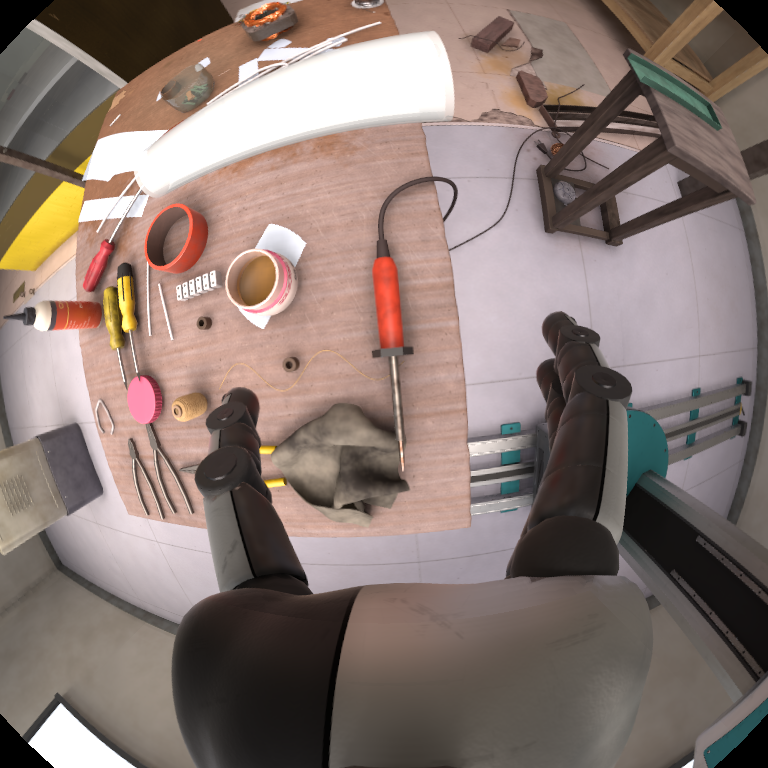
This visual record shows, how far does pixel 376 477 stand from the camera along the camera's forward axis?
0.299 metres

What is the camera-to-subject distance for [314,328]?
0.978 ft

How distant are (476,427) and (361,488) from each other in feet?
2.029

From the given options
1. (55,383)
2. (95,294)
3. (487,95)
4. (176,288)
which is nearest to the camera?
(176,288)

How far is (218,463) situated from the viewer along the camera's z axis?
88 millimetres

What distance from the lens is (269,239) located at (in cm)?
28.6

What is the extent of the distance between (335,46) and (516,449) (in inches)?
38.24

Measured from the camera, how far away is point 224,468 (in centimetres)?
8.6

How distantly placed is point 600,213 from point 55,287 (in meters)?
2.423

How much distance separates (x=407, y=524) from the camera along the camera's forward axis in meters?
0.327

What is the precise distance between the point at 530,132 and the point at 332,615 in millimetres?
1161

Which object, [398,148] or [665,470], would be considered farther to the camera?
[665,470]

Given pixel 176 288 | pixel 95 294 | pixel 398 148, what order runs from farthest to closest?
pixel 95 294 > pixel 176 288 > pixel 398 148

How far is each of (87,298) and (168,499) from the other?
35.0 centimetres

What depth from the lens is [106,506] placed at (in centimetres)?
103.0

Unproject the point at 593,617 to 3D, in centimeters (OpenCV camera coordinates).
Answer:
(2.4, 2.7, 2.2)

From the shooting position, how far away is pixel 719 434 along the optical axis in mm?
734

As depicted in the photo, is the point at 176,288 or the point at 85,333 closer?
the point at 176,288

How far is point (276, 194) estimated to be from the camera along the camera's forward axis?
0.277m

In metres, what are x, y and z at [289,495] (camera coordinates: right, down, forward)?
(-0.111, 0.131, 0.331)

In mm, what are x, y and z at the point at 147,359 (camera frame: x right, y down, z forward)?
(-313, -32, 318)

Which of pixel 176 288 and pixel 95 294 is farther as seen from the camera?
pixel 95 294

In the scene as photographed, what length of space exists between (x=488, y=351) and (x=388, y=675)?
2.743 feet
